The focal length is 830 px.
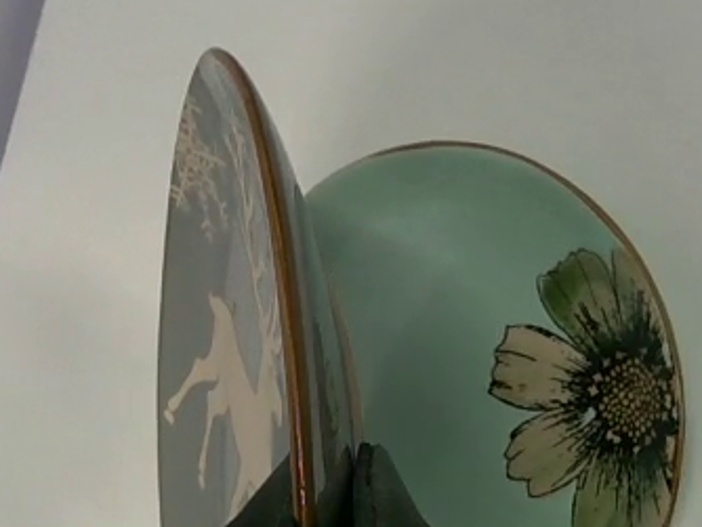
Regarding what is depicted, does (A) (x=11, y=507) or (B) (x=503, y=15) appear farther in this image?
(A) (x=11, y=507)

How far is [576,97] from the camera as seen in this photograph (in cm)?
29.0

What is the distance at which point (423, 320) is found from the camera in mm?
300

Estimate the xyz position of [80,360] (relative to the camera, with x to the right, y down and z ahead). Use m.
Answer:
(-0.148, 0.053, 0.455)

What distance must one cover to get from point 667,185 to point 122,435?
0.955ft

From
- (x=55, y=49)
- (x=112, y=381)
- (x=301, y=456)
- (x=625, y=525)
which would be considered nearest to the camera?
(x=301, y=456)

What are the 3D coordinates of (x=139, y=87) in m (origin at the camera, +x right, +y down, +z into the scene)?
(-0.112, -0.093, 0.456)

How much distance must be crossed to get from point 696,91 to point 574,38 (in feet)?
0.162

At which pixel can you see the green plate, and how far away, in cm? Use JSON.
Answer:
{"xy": [532, 374], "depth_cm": 27.3}

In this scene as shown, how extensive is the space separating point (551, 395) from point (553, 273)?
4.0cm

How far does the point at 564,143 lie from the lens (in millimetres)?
289

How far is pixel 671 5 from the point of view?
274 millimetres

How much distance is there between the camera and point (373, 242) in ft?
1.051

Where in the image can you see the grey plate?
(230, 322)

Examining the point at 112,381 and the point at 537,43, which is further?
the point at 112,381

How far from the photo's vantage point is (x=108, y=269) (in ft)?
1.479

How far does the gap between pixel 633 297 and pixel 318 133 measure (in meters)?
0.162

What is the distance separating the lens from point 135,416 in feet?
1.372

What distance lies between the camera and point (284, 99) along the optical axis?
1.254ft
